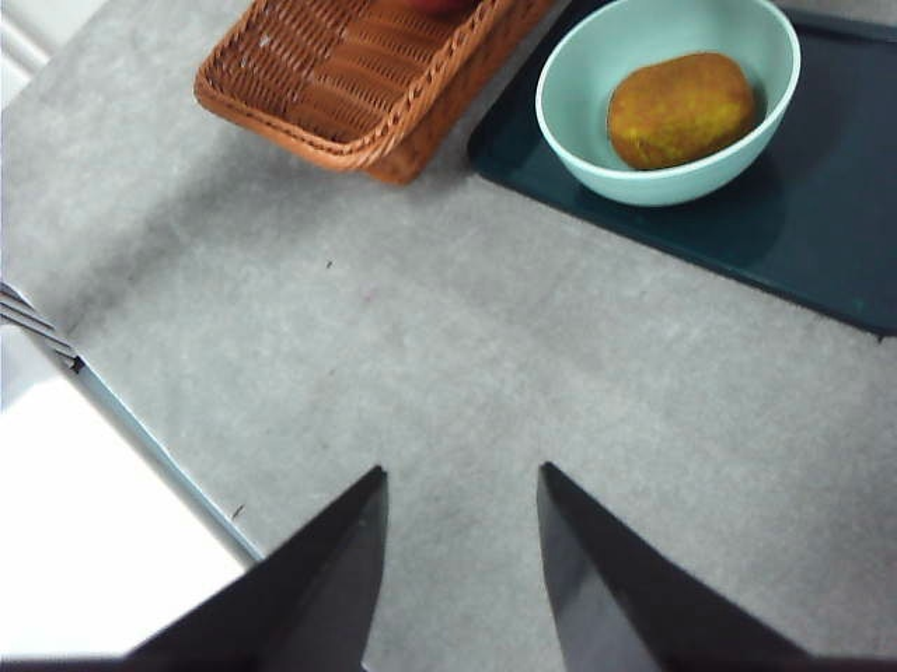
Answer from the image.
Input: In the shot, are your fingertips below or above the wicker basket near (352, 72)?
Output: Below
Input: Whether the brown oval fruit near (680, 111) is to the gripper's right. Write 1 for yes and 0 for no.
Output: 1
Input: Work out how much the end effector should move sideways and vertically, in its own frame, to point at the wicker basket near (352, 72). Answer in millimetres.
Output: Left 78 mm, up 83 mm
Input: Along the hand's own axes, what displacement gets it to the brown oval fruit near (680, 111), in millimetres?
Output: Right 105 mm, up 62 mm, forward 216 mm
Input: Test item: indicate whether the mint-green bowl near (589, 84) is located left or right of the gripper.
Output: Right
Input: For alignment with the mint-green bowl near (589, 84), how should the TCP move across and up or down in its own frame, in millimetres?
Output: Right 71 mm, up 74 mm
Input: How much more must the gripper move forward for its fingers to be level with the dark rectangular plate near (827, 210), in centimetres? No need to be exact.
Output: 20 cm
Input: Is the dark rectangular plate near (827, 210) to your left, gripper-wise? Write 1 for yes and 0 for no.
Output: 0
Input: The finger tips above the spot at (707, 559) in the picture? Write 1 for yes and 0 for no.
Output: 1
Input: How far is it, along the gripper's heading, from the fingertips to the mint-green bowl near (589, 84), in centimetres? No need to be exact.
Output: 27 cm
